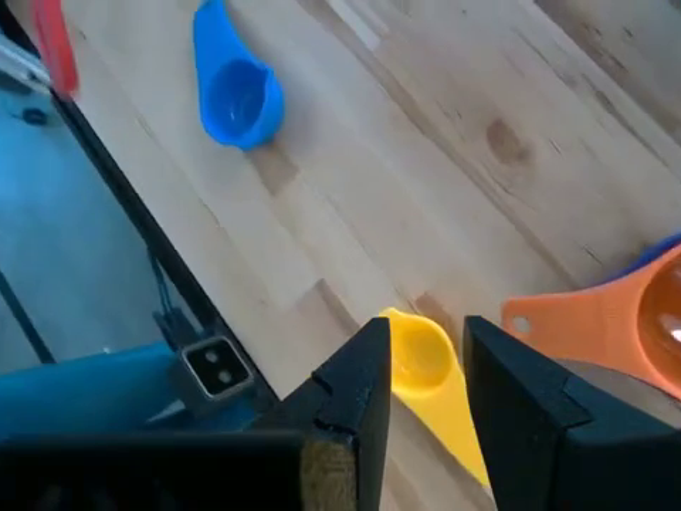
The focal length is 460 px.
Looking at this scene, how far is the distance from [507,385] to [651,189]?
0.752 ft

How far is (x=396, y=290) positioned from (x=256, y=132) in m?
0.14

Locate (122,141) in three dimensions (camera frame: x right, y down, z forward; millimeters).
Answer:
(-194, -102, 431)

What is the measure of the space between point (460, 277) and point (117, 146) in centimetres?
33.2

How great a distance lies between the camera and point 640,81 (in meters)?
0.24

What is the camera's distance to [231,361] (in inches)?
14.36

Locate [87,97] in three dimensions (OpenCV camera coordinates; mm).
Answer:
(-233, -147, 449)

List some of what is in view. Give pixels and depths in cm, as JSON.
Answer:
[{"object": "yellow cup", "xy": [420, 354], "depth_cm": 29.8}]

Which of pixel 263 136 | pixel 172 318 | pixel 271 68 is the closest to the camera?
pixel 263 136

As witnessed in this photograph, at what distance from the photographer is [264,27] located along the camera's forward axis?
1.153ft

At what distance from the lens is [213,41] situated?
0.34 meters

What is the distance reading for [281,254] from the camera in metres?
0.36

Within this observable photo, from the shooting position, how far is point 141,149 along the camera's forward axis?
0.42 meters

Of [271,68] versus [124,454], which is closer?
[124,454]

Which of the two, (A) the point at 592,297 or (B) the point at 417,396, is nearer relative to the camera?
(A) the point at 592,297

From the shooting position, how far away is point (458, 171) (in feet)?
0.95

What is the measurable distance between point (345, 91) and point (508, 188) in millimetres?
133

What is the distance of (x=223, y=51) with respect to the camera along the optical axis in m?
0.34
